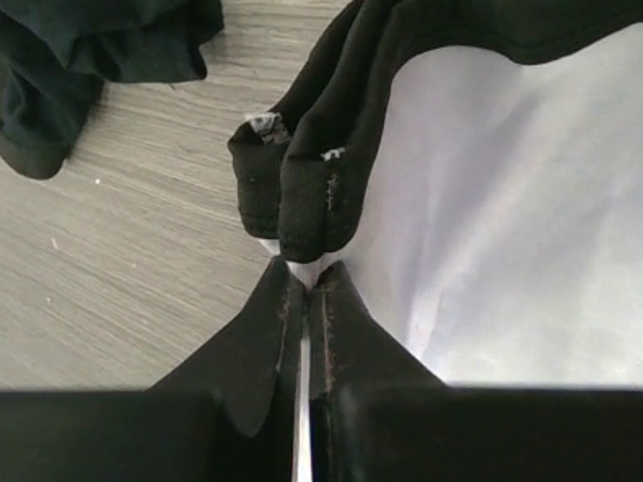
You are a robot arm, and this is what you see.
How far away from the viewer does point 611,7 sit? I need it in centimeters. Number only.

16.1

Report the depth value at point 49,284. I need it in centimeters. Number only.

41.6

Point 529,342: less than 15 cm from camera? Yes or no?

No.

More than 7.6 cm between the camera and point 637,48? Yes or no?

Yes.

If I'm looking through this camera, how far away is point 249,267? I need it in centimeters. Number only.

29.3

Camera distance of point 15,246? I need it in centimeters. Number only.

43.0

